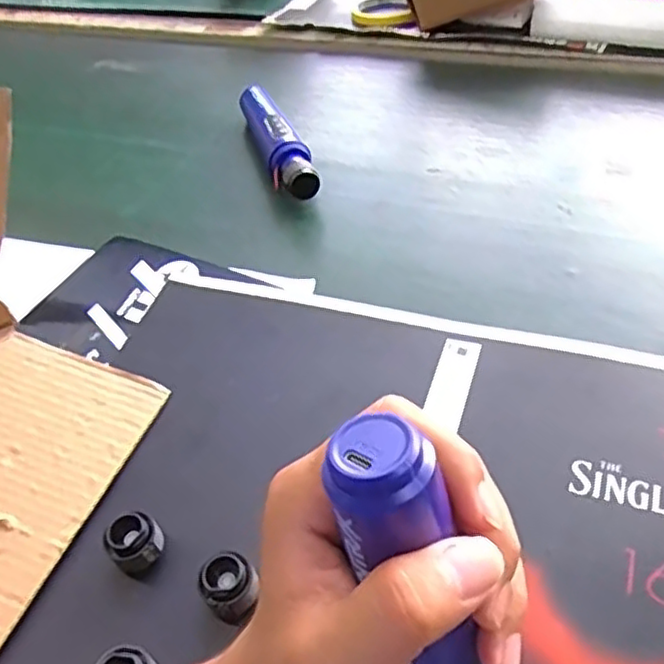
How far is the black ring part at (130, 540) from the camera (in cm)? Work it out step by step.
Edges: (114, 519), (155, 564)
Physical size ≈ 3.4 cm
Apparent size = sqrt((155 - 114)^2 + (564 - 519)^2) = 61 px
Focal length ≈ 680 px
Distance from the camera = focal length * physical size / apparent size = 680 * 3.4 / 61 = 37.9 cm
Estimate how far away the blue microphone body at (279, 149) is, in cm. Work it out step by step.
Edges: (252, 85), (307, 200)
Physical size ≈ 12.3 cm
Apparent size = sqrt((307 - 252)^2 + (200 - 85)^2) = 127 px
Distance from the camera = focal length * physical size / apparent size = 680 * 12.3 / 127 = 65.9 cm
